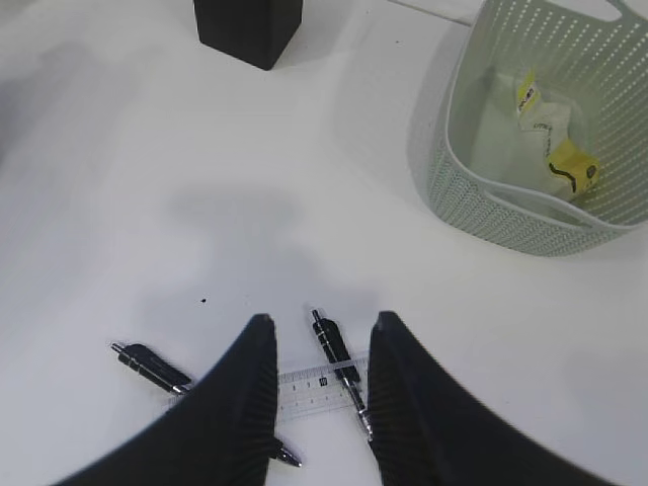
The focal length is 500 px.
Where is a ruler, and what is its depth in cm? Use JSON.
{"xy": [311, 390], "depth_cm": 33.2}
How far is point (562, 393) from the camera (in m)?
0.355
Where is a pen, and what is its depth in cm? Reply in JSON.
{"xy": [136, 356], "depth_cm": 33.1}
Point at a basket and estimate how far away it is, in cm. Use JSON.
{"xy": [590, 61], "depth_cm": 44.7}
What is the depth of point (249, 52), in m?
0.445
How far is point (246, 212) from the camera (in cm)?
39.5
